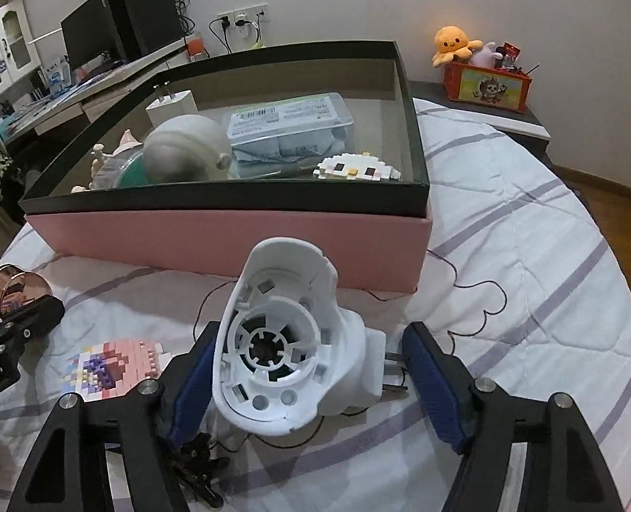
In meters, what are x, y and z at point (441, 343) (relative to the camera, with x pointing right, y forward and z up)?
(0.050, 0.109, -0.035)

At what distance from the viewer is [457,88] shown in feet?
2.856

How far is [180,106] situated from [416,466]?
0.261 m

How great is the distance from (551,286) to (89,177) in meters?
0.348

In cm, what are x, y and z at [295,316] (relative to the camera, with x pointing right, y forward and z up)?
(-0.6, 9.2, -1.9)

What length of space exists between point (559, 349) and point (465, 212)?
0.090 meters

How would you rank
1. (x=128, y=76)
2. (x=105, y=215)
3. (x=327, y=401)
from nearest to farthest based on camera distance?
(x=327, y=401), (x=105, y=215), (x=128, y=76)

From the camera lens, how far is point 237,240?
4.74 inches

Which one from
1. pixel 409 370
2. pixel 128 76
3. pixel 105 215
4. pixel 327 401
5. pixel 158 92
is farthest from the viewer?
pixel 128 76

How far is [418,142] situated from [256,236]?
2.91 inches

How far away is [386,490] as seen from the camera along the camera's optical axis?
7.7cm

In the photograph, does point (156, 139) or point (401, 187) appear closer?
point (401, 187)

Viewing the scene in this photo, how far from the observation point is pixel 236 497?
79 mm

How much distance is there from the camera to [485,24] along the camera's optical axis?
768 millimetres

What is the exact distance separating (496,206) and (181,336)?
183mm

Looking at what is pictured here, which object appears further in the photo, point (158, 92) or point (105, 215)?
point (158, 92)

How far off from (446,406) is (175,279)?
139 millimetres

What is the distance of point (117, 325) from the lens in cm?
13.2

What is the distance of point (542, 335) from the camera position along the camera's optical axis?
10.1 centimetres

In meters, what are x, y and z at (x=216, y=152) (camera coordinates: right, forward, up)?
(-0.042, 0.117, 0.044)

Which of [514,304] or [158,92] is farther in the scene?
[158,92]

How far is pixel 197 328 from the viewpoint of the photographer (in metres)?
0.128

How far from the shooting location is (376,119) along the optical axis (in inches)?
8.78
